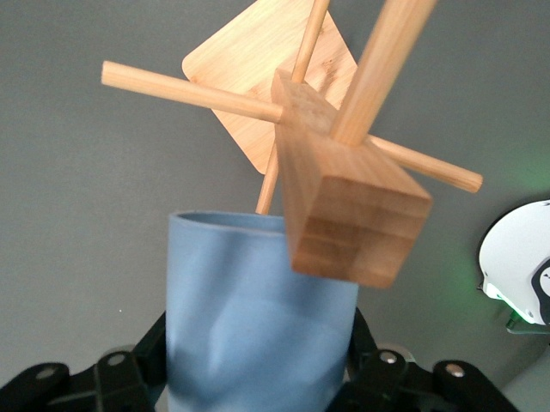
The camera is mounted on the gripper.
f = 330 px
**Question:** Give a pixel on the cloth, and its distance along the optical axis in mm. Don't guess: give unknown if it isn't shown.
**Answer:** unknown

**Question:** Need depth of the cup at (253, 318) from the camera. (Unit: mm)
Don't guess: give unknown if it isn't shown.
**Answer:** 97

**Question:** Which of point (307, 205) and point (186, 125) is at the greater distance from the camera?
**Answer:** point (186, 125)

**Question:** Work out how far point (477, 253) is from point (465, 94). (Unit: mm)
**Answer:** 237

